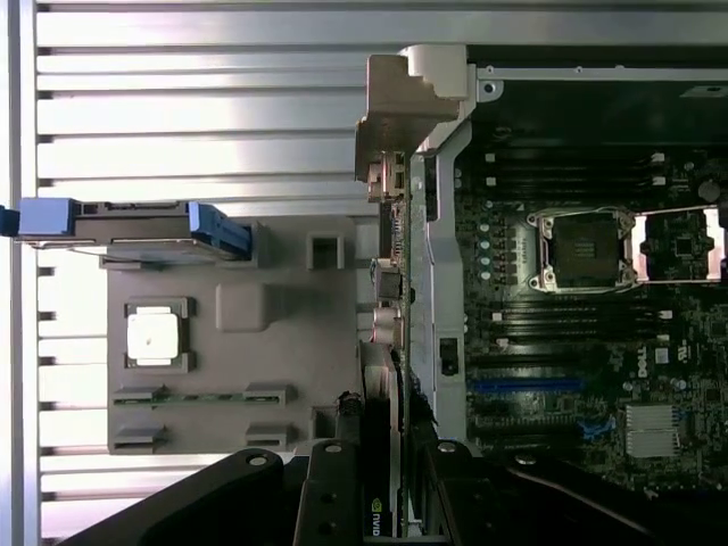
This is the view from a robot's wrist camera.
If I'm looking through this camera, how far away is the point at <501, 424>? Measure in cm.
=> 39
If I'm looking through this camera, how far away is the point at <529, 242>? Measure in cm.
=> 39
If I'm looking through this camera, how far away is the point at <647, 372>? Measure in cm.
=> 39
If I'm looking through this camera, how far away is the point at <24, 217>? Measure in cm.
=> 24
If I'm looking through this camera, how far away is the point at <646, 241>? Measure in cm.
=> 39
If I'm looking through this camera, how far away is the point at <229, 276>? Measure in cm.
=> 40
